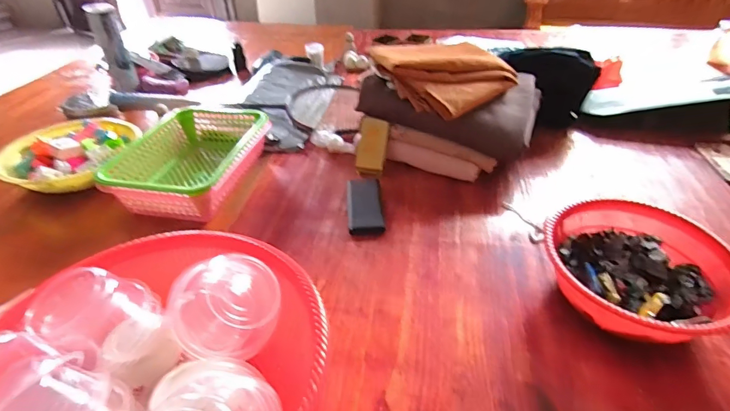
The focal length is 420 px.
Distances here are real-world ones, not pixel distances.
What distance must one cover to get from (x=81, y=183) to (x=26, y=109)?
58.6 centimetres

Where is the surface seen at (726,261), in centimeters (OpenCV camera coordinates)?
(45.8, 7.1, 52.7)

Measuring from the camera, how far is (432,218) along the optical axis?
734mm

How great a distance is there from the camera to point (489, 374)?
19.96 inches

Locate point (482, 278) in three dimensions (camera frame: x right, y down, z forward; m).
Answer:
(0.178, 0.110, 0.629)

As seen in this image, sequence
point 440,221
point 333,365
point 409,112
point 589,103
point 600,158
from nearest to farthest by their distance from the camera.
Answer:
point 333,365 → point 440,221 → point 409,112 → point 600,158 → point 589,103

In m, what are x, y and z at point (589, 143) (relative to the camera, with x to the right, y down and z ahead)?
(0.498, -0.139, 0.924)

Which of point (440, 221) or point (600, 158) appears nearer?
point (440, 221)

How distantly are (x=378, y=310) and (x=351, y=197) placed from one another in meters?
0.249

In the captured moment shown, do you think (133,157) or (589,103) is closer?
(133,157)

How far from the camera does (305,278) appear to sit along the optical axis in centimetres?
47.9

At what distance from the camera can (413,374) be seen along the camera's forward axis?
0.509 metres

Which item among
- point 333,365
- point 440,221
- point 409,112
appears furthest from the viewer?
point 409,112

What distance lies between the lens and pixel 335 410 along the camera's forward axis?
478 millimetres

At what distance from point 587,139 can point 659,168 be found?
0.150 meters

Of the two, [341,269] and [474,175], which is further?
[474,175]

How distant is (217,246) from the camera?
52.1 centimetres

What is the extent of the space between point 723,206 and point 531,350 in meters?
0.528

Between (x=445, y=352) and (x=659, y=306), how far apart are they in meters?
0.263

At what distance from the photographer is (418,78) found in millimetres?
772

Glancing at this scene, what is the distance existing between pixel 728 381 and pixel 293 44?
1.574m

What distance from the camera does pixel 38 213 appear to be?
0.784m

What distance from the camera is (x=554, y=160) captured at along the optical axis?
0.922 m
